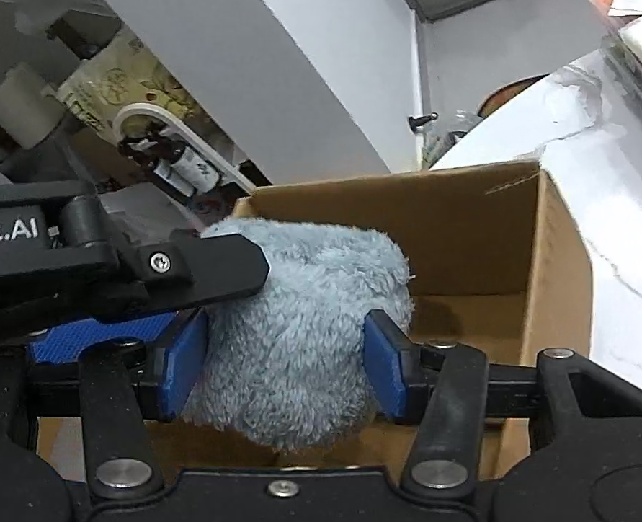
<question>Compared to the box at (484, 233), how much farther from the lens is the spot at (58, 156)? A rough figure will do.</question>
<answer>145 centimeters</answer>
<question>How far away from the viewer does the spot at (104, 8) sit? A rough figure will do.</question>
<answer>105 centimeters</answer>
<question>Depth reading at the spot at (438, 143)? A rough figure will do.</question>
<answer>118 centimeters</answer>
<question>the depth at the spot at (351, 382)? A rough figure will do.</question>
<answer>15 centimeters</answer>
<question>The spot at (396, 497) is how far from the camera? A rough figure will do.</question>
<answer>6 centimeters</answer>
